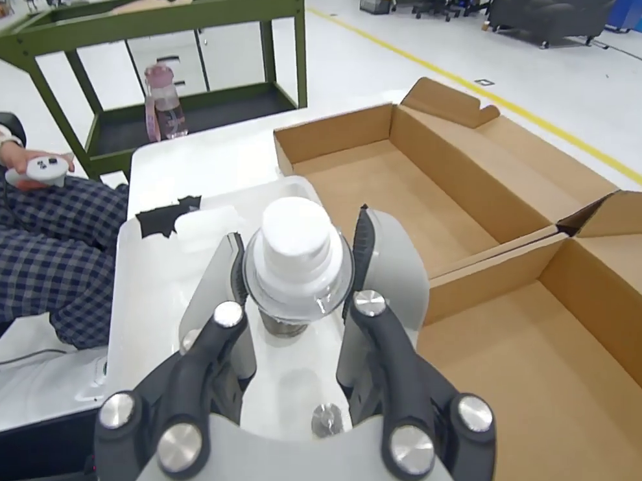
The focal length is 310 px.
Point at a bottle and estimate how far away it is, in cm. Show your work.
Position in the image: (163, 108)
Opposite edges: (146, 105), (178, 97)
Size in the image = √((178 - 146)² + (105 - 97)²) = 33 px
Actual size ≈ 10.1 cm
Depth = focal length · actual size / size in the image = 310 · 10.1 / 33 = 94.9 cm
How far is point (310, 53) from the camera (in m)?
2.82
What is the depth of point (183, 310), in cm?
34.7
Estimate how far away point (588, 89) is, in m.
2.22
